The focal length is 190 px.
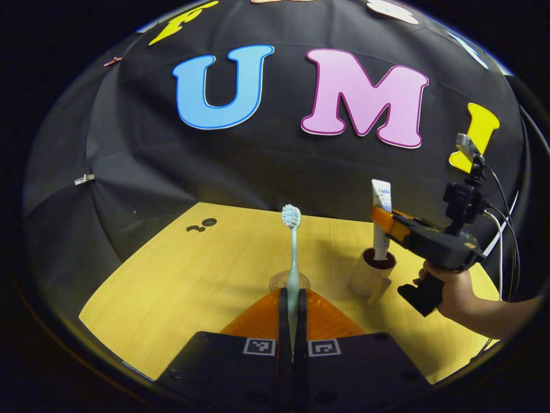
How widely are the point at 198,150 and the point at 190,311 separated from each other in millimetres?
535

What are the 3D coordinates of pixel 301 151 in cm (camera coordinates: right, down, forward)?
(7.5, -18.3, 50.8)

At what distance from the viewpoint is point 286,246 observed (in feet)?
1.644

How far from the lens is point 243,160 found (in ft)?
1.860

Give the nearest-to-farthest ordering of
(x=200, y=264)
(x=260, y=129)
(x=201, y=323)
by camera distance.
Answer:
(x=201, y=323), (x=200, y=264), (x=260, y=129)

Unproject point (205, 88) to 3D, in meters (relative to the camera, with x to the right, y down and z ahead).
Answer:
(-0.215, -0.387, 0.403)

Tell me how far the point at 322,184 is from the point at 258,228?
261 mm

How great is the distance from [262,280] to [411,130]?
1.983 feet

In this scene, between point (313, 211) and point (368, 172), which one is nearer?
point (368, 172)

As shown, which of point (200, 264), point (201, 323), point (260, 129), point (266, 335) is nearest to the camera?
point (266, 335)

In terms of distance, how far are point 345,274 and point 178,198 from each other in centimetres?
68.5

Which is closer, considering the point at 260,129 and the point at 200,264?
the point at 200,264

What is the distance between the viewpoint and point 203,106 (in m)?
0.441

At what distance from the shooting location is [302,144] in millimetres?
494

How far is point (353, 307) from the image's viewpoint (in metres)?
0.294

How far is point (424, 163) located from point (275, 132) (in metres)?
0.474

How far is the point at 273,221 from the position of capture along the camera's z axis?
633 mm

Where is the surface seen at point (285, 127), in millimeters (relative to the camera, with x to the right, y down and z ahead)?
(23, -251, 467)

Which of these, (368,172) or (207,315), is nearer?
(207,315)

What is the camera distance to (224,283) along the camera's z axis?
1.194 ft

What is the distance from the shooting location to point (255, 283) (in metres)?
0.369

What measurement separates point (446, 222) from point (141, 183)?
124.3cm

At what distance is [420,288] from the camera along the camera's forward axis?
0.535 feet
